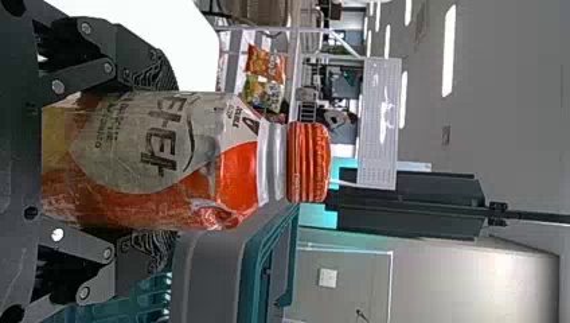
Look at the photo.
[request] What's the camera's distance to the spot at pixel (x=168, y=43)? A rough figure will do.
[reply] The camera sees the spot at pixel (x=168, y=43) at a depth of 0.5 metres.
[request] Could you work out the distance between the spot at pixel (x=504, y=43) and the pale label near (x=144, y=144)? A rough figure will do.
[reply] distance from the spot at pixel (x=504, y=43) to the pale label near (x=144, y=144) is roughly 3.7 metres
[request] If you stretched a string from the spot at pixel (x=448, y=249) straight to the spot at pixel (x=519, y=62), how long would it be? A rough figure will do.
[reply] The estimated distance from the spot at pixel (x=519, y=62) to the spot at pixel (x=448, y=249) is 1.9 metres.
